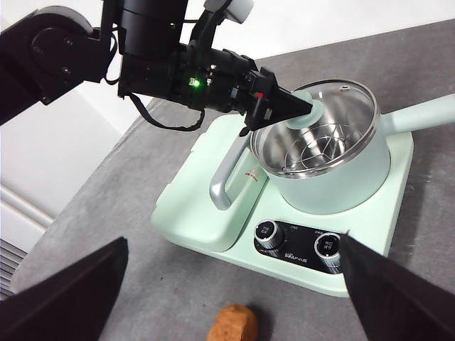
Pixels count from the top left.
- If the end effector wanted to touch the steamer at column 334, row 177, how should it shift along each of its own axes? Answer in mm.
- right 111 mm, down 64 mm and forward 221 mm
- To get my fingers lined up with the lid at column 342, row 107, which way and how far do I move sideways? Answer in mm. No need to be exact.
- right 135 mm
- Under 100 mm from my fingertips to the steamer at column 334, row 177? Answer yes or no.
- no
